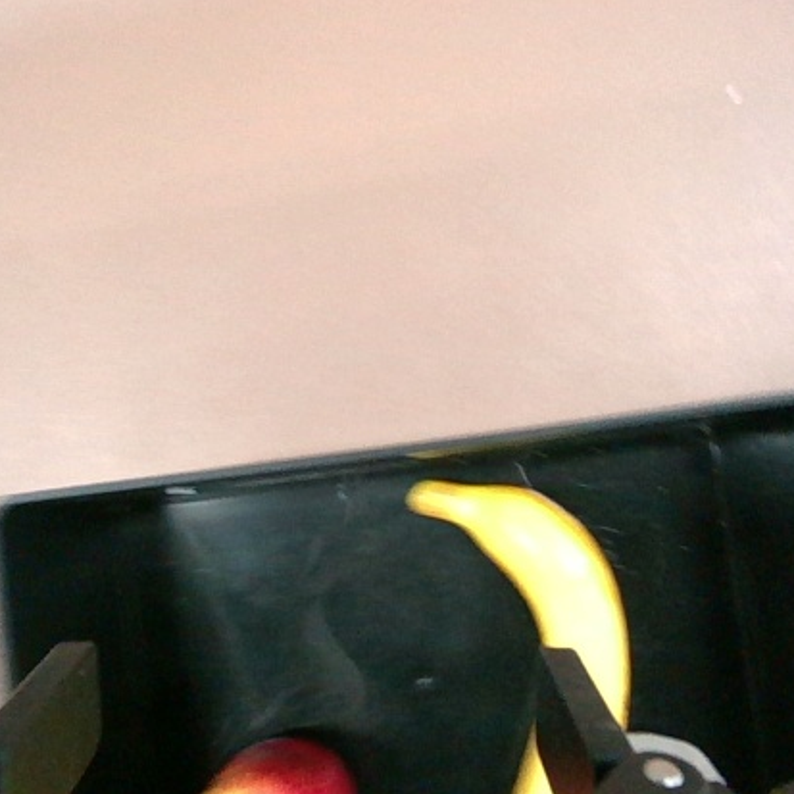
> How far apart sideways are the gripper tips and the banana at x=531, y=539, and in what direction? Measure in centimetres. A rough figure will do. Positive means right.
+8
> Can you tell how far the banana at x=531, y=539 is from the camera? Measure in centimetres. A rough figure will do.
32
